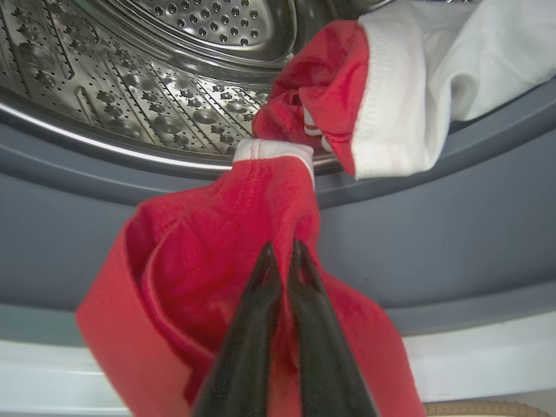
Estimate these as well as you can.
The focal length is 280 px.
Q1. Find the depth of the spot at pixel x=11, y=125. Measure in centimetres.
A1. 11.3 centimetres.

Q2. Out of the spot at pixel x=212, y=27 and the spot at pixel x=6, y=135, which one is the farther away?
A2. The spot at pixel x=212, y=27.

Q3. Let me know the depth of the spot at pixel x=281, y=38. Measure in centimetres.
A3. 36.3 centimetres.

